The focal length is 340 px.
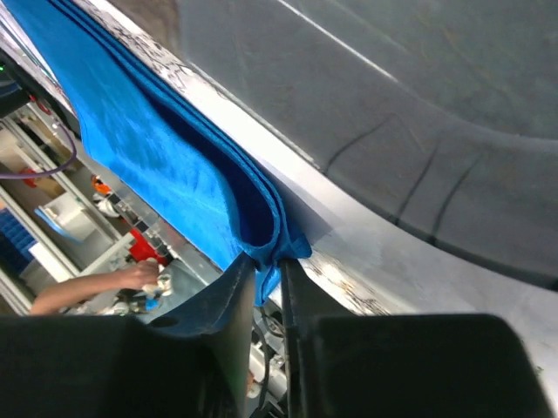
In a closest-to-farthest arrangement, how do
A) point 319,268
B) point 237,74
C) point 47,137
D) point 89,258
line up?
point 237,74
point 319,268
point 89,258
point 47,137

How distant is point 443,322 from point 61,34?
0.229m

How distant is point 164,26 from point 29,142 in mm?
2930

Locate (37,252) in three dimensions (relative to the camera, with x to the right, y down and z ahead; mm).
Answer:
(-1570, 266, 2174)

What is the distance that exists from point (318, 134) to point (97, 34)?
0.460 feet

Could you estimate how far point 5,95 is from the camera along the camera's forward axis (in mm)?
486

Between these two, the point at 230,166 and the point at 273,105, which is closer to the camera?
the point at 273,105

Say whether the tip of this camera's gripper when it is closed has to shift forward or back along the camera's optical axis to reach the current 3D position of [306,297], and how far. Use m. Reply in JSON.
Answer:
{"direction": "back", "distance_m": 0.059}

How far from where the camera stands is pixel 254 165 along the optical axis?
133mm

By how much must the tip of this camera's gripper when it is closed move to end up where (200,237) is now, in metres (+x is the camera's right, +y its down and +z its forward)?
(-0.062, 0.003, 0.141)

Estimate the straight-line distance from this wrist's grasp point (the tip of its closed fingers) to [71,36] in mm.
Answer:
150

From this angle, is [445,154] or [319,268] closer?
[445,154]

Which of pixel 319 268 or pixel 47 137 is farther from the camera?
pixel 47 137

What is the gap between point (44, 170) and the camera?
236.9 cm

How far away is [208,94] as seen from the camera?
0.391 ft

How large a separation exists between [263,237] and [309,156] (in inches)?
3.99

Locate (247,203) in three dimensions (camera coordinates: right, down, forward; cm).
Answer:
(-1.5, -0.3, 15.5)

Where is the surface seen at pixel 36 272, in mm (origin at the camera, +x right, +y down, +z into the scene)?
(-1640, 411, 2263)

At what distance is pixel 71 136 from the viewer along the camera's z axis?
1.948 feet

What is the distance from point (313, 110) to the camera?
2.38 inches

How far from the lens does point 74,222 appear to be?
2163 mm

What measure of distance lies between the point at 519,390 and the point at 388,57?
0.048 m

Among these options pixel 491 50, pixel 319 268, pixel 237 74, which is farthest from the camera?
pixel 319 268

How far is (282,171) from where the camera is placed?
12.2 centimetres

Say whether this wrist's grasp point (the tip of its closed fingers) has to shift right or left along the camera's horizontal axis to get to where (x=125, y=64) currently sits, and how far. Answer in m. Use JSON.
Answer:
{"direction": "left", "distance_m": 0.062}

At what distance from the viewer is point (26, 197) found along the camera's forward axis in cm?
231.4

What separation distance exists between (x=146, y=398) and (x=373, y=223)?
78 millimetres
